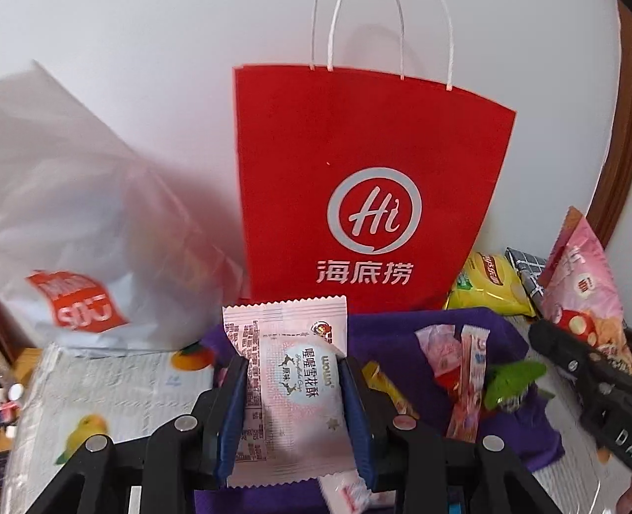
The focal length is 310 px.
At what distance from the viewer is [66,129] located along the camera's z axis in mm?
142

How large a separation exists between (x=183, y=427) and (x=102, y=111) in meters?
0.355

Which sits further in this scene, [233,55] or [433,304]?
[433,304]

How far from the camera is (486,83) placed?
304 millimetres

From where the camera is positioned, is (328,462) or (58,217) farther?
(58,217)

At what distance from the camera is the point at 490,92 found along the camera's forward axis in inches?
12.30

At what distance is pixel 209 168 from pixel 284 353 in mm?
281

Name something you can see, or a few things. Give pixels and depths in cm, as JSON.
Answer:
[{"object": "red paper bag", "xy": [368, 181], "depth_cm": 23.9}, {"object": "purple cloth", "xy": [392, 340], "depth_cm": 33.2}, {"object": "white plastic bag", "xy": [51, 221], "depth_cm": 14.9}, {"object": "yellow chip bag", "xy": [487, 285], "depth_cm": 37.5}, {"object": "small pale pink snack packet", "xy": [293, 389], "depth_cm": 10.2}]

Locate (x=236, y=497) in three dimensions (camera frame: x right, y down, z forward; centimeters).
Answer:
(-6.1, 19.2, 18.2)

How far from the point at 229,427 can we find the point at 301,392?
0.113 ft

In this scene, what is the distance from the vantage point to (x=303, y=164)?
22.5cm

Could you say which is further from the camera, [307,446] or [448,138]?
[448,138]

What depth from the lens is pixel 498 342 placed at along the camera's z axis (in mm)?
315

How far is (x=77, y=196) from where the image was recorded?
0.159 meters

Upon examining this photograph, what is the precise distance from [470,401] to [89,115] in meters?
0.404

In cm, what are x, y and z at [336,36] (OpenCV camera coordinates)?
(2.7, -23.7, 26.3)

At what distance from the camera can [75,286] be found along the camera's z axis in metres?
0.204

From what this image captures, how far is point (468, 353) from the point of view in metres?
0.244
